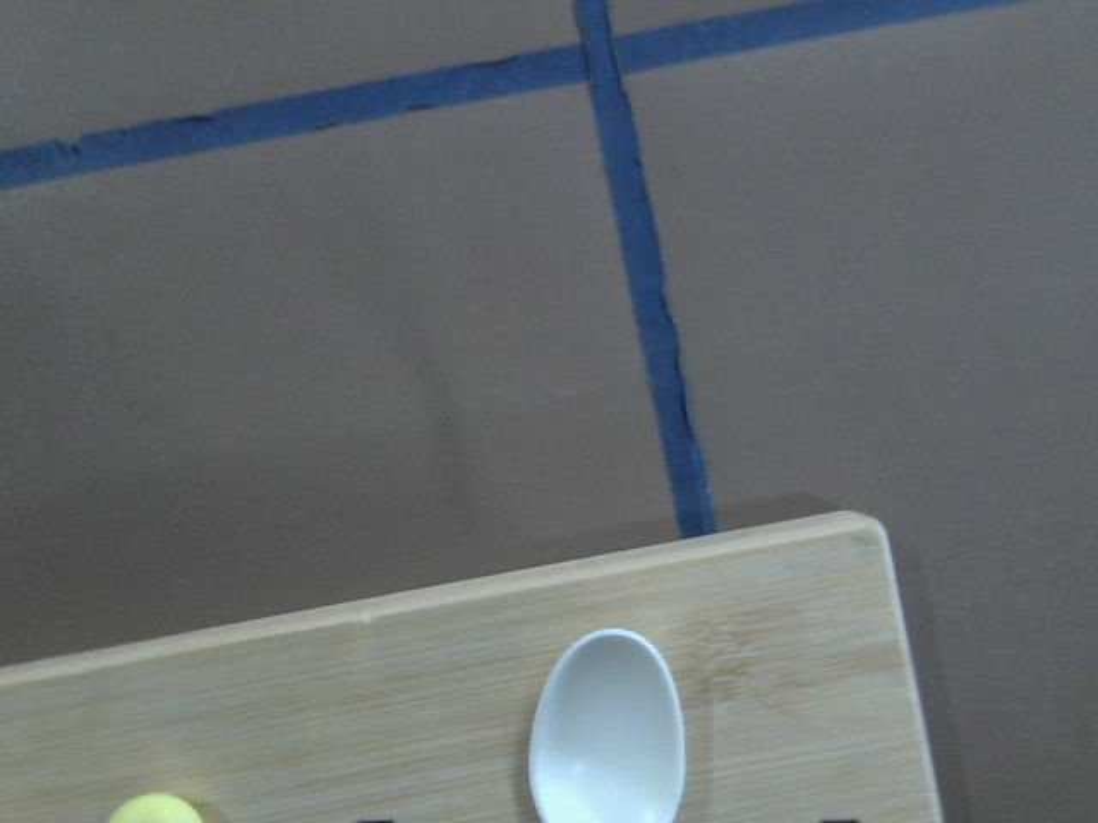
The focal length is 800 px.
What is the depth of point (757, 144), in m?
0.201
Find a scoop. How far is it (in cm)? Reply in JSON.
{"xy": [608, 738], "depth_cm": 17.2}
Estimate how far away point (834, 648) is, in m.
0.179
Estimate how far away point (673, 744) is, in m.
0.172
